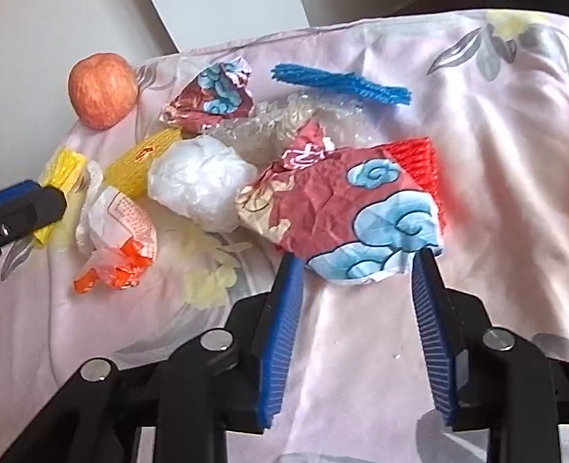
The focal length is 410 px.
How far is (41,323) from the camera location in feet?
0.941

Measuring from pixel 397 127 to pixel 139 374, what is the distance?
8.89 inches

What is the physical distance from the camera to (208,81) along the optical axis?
0.312 m

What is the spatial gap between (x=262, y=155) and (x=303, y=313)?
0.372 feet

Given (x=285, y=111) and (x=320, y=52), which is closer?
(x=285, y=111)

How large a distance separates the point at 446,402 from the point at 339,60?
30.5 centimetres

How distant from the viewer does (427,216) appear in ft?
0.574

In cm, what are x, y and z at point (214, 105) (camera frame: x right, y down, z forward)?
(-5.9, -9.9, 32.1)

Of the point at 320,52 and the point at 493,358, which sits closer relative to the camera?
the point at 493,358

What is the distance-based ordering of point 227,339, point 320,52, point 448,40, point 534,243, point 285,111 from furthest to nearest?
1. point 320,52
2. point 448,40
3. point 285,111
4. point 534,243
5. point 227,339

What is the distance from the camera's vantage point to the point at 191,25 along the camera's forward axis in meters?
0.716

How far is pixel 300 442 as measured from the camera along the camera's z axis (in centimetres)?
17.5

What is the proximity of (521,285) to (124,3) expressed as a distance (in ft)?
2.852

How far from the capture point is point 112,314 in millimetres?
266

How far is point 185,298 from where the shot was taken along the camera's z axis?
251 mm

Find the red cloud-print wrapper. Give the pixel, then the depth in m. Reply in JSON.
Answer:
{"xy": [347, 211], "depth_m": 0.189}

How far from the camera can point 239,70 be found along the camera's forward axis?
1.098ft

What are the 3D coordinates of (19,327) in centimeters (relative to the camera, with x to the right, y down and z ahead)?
(-22.7, 9.1, 29.3)
